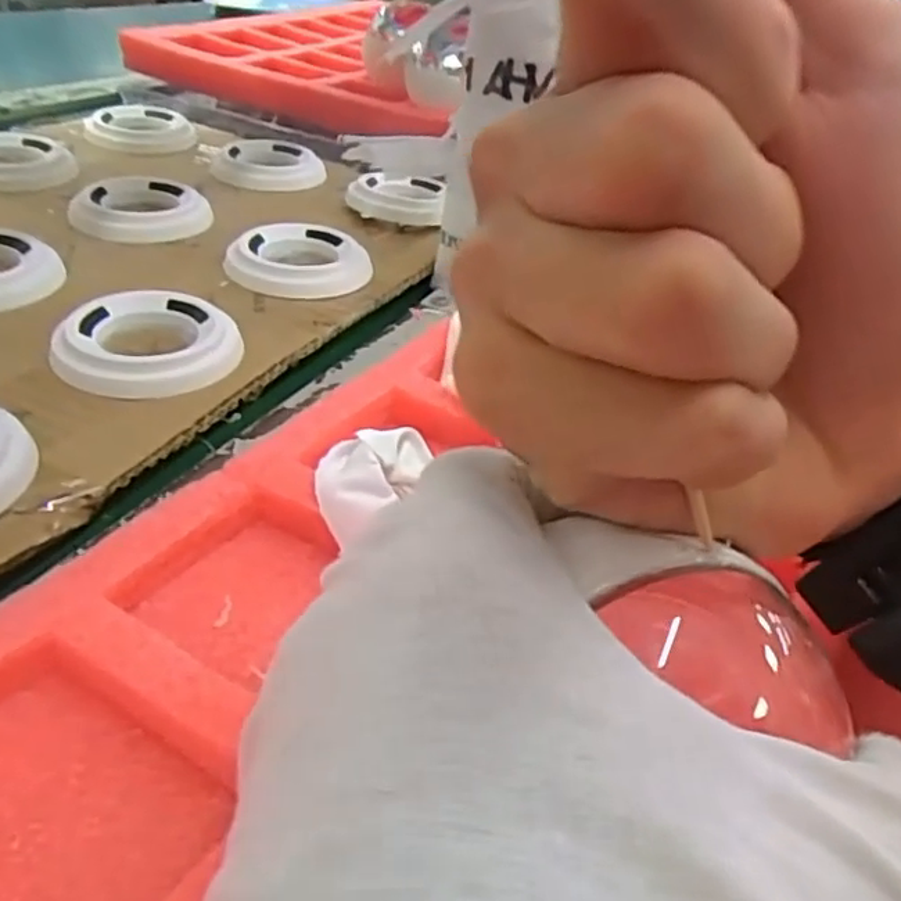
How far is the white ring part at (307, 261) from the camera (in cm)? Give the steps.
Edges: (222, 264), (373, 264)
Real size ≈ 7.6 cm
Size in the image = 373 - 222 = 151 px
Focal length ≈ 790 px
Depth = focal length * real size / size in the image = 790 * 7.6 / 151 = 39.8 cm
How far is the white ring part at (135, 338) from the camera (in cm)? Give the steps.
Edges: (48, 347), (244, 347)
Real size ≈ 7.9 cm
Size in the image = 244 - 48 = 196 px
Depth = focal length * real size / size in the image = 790 * 7.9 / 196 = 31.8 cm
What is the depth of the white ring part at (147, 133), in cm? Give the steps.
Edges: (83, 127), (197, 131)
Real size ≈ 7.8 cm
Size in the image = sqrt((197 - 83)^2 + (131 - 127)^2) = 114 px
Depth = focal length * real size / size in the image = 790 * 7.8 / 114 = 54.1 cm
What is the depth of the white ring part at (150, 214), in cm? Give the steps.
Edges: (67, 210), (213, 210)
Real size ≈ 7.8 cm
Size in the image = 213 - 67 = 146 px
Depth = focal length * real size / size in the image = 790 * 7.8 / 146 = 42.2 cm
